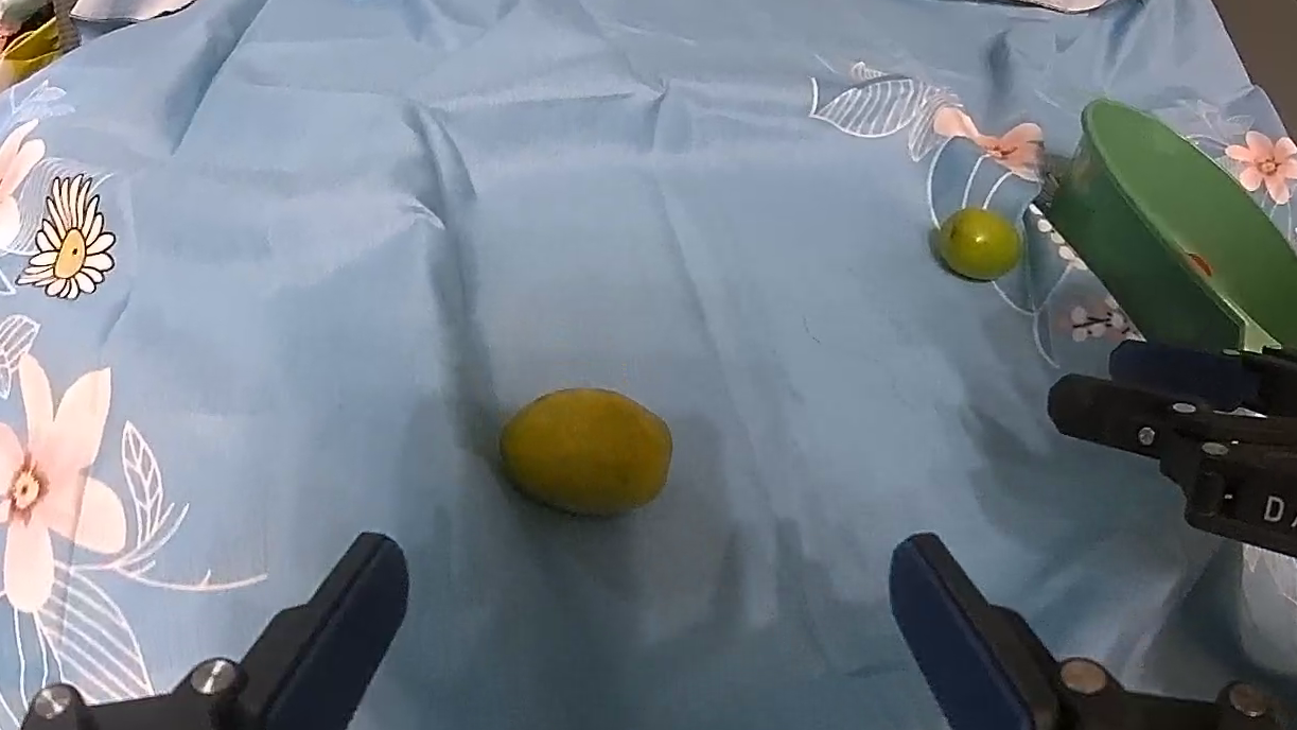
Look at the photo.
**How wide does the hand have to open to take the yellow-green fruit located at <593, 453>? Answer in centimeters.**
4.5 cm

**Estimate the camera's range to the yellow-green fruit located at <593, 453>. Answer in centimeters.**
16.4 cm

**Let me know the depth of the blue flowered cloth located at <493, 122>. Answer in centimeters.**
25.5 cm

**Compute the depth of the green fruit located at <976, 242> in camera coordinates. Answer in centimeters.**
26.6 cm

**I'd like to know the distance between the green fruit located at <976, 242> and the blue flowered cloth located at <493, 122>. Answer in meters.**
0.218 m

